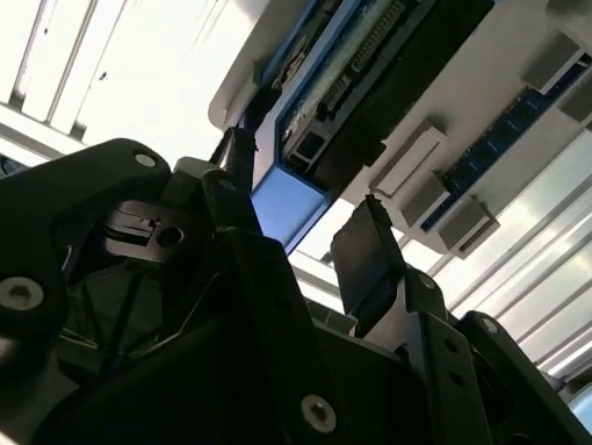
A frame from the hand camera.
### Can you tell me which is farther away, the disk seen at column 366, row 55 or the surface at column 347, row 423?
the disk seen at column 366, row 55

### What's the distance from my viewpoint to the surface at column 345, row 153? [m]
0.139m

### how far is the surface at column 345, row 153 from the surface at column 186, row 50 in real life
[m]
0.172m

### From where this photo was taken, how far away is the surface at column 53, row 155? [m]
0.298m

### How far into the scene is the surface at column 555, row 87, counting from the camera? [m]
0.263m

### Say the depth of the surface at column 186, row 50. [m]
0.267m

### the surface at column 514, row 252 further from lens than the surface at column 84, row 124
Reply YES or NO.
YES

